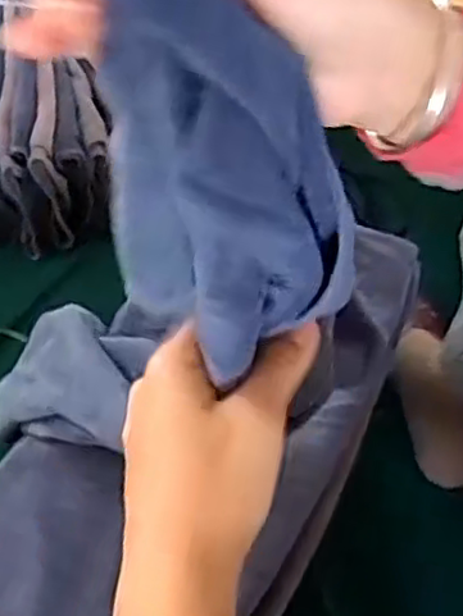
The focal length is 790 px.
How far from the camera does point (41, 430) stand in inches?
19.41

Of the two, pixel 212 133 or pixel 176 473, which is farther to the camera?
pixel 176 473

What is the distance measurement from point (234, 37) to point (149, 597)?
0.578ft

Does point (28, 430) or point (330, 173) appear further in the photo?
point (28, 430)

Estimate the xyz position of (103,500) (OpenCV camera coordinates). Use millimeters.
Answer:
(-74, 108, 470)

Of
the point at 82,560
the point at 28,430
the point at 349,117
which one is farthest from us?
the point at 28,430

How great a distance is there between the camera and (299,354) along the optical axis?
31.8cm

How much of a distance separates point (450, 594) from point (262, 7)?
1.879 ft

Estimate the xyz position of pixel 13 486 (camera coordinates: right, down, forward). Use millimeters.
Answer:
(-126, 101, 472)

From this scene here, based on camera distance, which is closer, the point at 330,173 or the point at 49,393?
the point at 330,173

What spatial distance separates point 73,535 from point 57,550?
11 millimetres

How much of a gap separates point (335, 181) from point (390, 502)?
0.486 m

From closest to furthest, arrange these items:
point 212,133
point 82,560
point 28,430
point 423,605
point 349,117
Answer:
point 212,133 < point 349,117 < point 82,560 < point 28,430 < point 423,605

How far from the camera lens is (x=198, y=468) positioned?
0.916 feet

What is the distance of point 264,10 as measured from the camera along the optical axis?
222 millimetres

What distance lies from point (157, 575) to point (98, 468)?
21.7 cm

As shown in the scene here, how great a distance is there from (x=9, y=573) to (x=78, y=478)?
2.36 inches

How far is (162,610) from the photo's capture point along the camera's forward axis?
0.862 feet

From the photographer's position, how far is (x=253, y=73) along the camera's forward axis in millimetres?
221

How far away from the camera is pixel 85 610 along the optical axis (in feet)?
1.439

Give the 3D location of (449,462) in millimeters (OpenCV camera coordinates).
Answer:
(184, 128, 693)

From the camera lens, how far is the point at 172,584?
0.266 metres

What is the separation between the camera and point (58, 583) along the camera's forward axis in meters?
0.444
